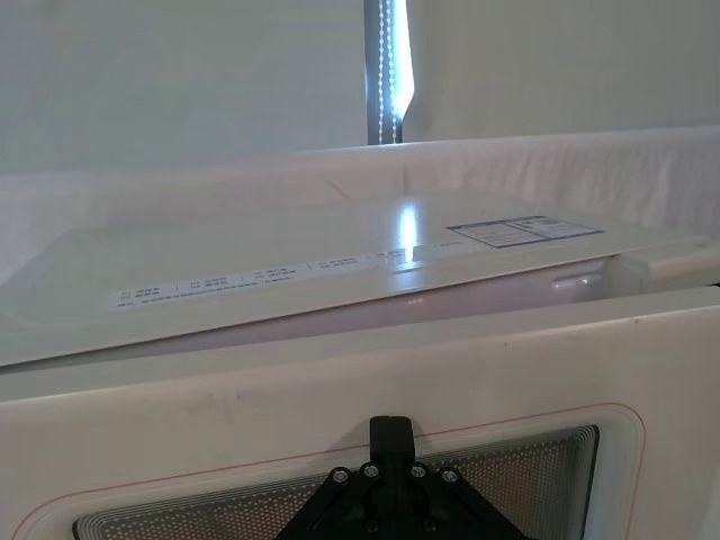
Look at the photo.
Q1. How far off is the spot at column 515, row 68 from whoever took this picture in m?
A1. Somewhere near 0.806 m.

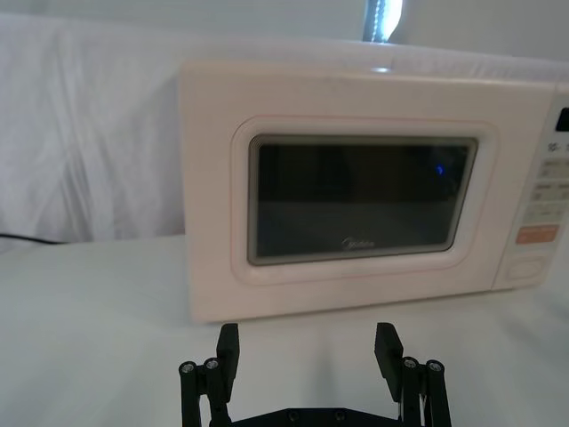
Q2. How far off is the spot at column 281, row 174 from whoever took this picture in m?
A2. Somewhere near 0.307 m.

